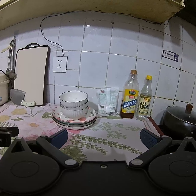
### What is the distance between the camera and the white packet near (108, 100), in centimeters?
About 60.6 cm from the camera.

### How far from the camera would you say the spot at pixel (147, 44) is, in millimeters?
Maybe 540 mm.

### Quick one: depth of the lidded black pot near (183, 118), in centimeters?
The depth is 38.2 cm.

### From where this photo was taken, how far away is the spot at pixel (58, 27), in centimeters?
It's roughly 54.7 cm from the lens.

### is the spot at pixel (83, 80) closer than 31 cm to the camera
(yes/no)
no

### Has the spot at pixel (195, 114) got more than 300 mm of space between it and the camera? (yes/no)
yes

